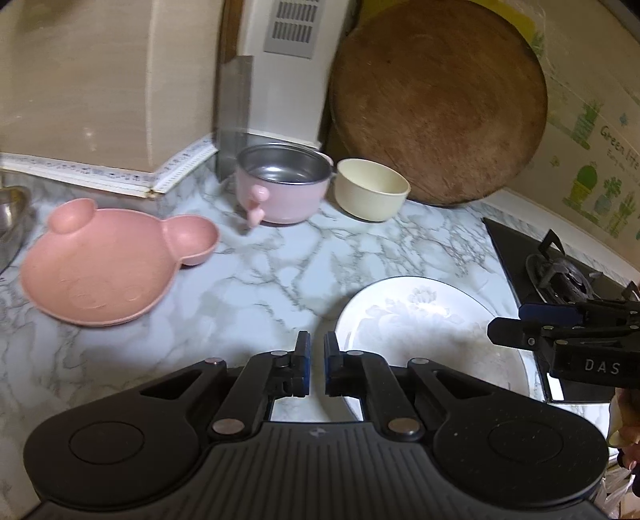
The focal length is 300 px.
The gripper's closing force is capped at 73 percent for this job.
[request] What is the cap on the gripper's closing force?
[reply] The closing force is capped at 73 percent.
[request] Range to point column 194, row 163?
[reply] 35.6 cm
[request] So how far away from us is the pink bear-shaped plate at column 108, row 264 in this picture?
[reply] 26.6 cm
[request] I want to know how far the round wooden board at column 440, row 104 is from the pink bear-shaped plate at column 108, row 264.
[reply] 50.3 cm
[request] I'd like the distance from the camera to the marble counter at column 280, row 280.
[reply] 31.3 cm
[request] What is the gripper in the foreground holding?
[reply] Nothing
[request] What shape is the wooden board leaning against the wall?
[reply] Round
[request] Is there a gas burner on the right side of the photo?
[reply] Yes, part of a gas burner is visible on the right.
